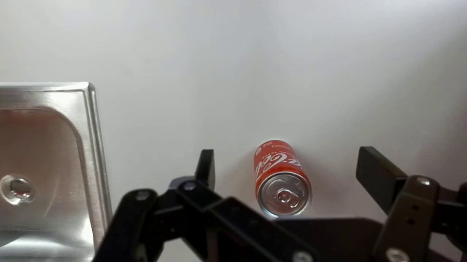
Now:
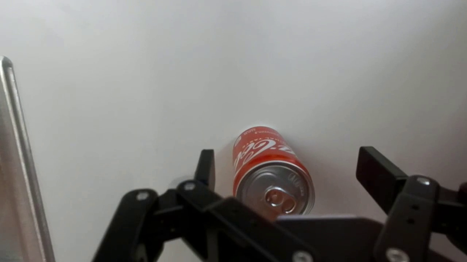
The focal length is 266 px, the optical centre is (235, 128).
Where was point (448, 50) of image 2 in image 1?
[428, 86]
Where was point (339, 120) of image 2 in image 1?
[338, 137]
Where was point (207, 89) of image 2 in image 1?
[236, 111]
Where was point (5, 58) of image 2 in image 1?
[90, 84]
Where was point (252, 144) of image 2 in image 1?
[270, 156]
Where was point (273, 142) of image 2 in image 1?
[285, 156]
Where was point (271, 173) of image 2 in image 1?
[282, 179]
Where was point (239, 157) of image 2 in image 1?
[260, 166]
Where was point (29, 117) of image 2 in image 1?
[104, 127]
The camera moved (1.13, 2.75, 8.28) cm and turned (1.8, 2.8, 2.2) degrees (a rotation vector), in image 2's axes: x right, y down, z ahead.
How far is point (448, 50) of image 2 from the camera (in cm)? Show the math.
In image 1: (428, 86)
Lens distortion: small
Without the rotation = (428, 86) rotated by (-1.8, -2.8, -2.2) degrees = (406, 89)
Shift in x = 406 − 448 = -42 px
Pixels from centre = 406 − 235 = 171 px
Depth = (focal length × move right − pixels from centre × move ahead) ÷ shift = (266 × 1.13 − 171 × 8.28) ÷ (-42) = (300.58 − 1415.88) ÷ (-42) = -1115.3 ÷ (-42) = 26.6 cm
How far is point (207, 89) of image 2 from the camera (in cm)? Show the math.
In image 1: (236, 111)
Lens distortion: small
Without the rotation = (236, 111) rotated by (-1.8, -2.8, -2.2) degrees = (223, 120)
Shift in y = 120 − 89 = 31 px
Pixels from centre = 120 − 128 = -8 px
Depth = (focal length × move down − pixels from centre × move ahead) ÷ shift = (266 × 2.75 − (-8) × 8.28) ÷ 31 = (731.5 − (-66.24)) ÷ 31 = 797.74 ÷ 31 = 25.7 cm
